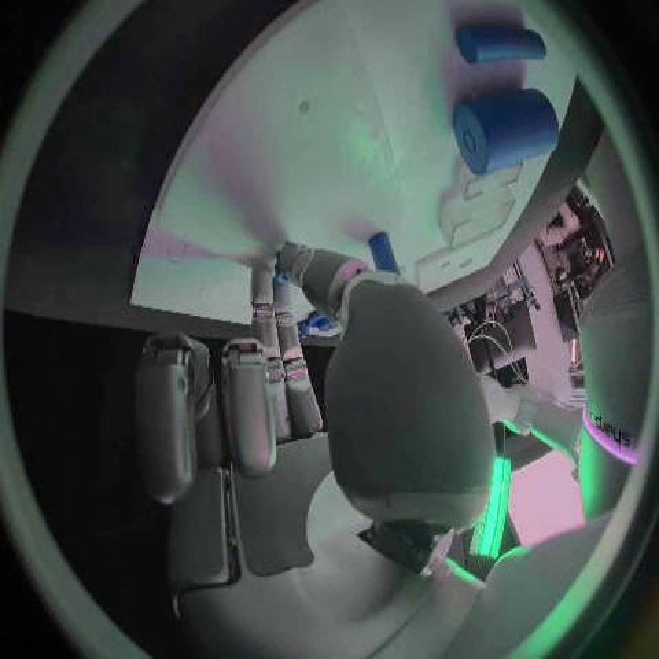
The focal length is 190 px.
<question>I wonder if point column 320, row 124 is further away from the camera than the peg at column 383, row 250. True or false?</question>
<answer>False</answer>
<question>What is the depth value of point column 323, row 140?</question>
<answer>About 6.9 cm</answer>
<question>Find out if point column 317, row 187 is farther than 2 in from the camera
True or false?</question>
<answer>True</answer>
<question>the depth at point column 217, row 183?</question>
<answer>About 7.0 cm</answer>
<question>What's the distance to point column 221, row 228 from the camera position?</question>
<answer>About 9.2 cm</answer>
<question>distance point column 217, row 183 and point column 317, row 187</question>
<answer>About 5.2 cm</answer>
